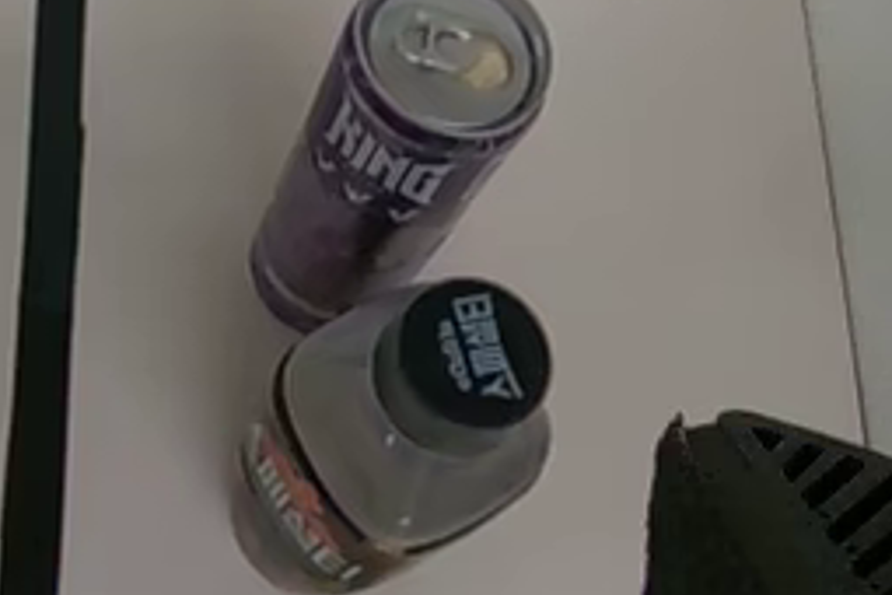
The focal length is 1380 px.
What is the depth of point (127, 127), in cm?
50.9
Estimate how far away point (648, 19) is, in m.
0.573
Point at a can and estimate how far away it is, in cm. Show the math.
Position in the image: (435, 82)
Edge pixels: (319, 95), (464, 205)
Span in the image = √((464 − 319)² + (205 − 95)²) = 182 px
Real span ≈ 5.2 cm
Depth = focal length × real span ÷ span in the image = 1380 × 5.2 ÷ 182 = 39.4 cm
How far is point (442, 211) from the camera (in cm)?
40.4
